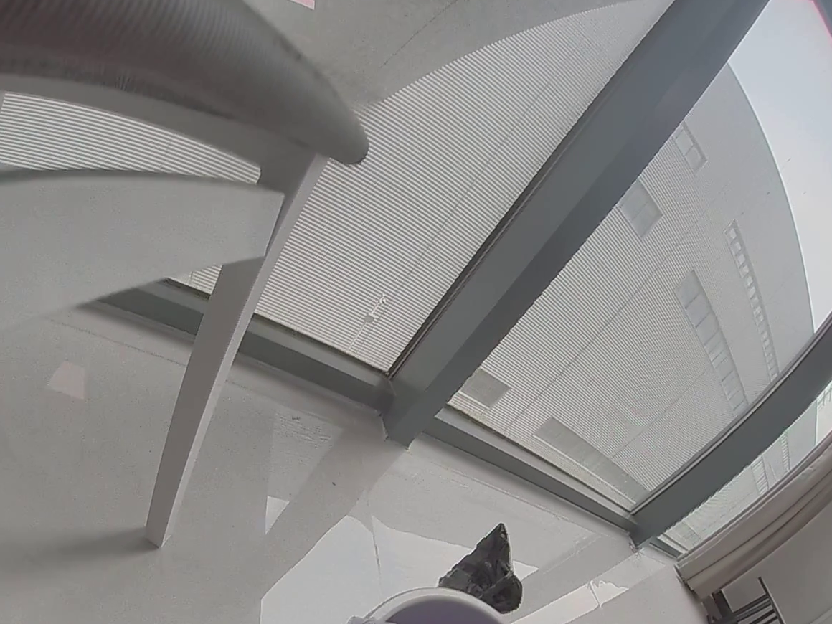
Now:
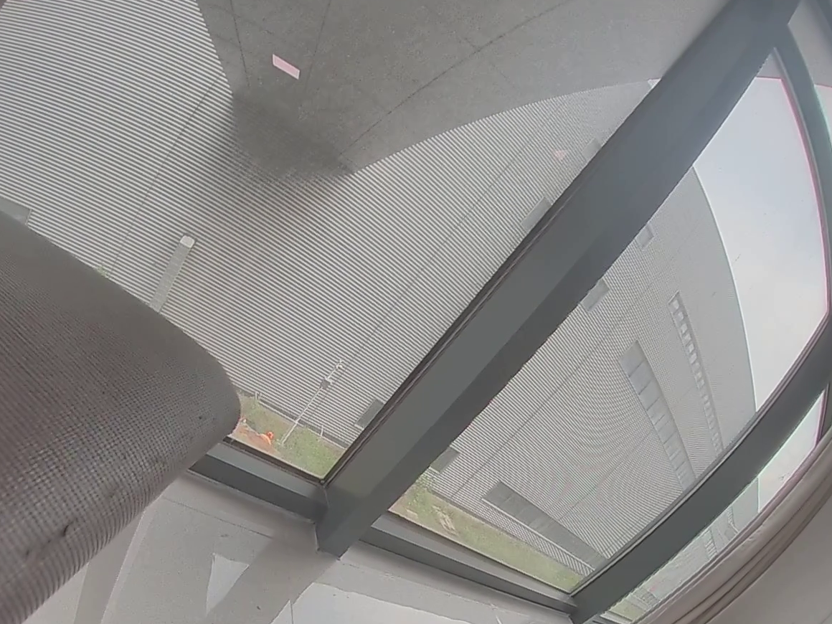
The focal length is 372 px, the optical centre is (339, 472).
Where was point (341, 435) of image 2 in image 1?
[400, 330]
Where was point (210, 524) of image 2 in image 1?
[280, 414]
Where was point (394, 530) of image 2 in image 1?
[457, 423]
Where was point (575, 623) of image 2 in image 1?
[635, 542]
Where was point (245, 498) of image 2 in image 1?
[311, 394]
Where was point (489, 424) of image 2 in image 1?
[549, 317]
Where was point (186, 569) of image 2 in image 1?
[261, 451]
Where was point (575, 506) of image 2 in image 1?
[636, 412]
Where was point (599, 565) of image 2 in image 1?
[659, 483]
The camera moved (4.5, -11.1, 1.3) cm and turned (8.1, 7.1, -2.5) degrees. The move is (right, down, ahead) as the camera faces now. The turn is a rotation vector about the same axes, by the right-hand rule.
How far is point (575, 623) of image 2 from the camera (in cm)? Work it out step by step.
Match in image 1: (635, 542)
Lens distortion: too large to triangulate
Depth by eye ≈ 143.0 cm
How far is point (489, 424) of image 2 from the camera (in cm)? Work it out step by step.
Match in image 1: (549, 317)
Lens distortion: too large to triangulate
Depth by eye ≈ 83.1 cm
